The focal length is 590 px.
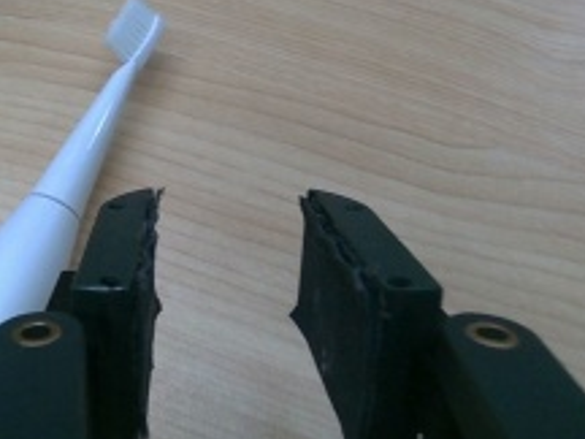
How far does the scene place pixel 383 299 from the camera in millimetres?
76

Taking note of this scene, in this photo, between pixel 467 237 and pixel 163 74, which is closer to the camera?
pixel 467 237

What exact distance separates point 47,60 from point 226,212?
8.9 centimetres

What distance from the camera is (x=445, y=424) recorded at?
0.074 meters

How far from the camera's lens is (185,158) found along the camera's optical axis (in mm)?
178

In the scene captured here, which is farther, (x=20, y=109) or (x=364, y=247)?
(x=20, y=109)

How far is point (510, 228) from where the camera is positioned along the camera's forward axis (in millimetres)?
178

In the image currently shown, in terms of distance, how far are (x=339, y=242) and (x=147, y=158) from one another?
103 millimetres

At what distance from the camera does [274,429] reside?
14.0cm

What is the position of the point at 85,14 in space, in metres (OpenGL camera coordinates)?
(-0.077, 0.076, -0.207)

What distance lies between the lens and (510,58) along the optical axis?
0.705ft

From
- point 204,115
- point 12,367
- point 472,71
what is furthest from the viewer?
point 472,71

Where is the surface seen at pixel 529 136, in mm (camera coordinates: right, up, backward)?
(71, 26, -197)

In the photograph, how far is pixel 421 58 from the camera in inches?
8.29

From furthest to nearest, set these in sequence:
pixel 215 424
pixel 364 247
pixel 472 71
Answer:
pixel 472 71
pixel 215 424
pixel 364 247

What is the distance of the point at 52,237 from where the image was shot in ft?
0.467

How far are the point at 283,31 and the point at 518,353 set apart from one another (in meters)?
0.164

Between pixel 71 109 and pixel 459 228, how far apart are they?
12.4 centimetres

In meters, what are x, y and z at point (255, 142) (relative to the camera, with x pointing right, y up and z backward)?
(-0.012, 0.024, -0.184)

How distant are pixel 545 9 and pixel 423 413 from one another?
196 millimetres

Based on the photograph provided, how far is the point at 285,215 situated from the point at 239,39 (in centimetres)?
7.4

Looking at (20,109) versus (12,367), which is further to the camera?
(20,109)

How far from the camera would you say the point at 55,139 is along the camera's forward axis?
177 millimetres
